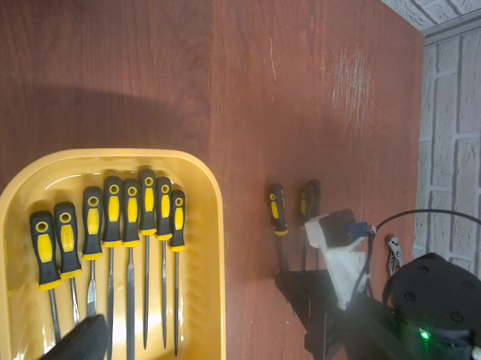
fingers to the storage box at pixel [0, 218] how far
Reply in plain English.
Close to 15.6 cm.
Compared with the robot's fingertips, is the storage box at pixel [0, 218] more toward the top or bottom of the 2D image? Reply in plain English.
The storage box at pixel [0, 218] is nearer the top of the 2D image than the robot's fingertips.
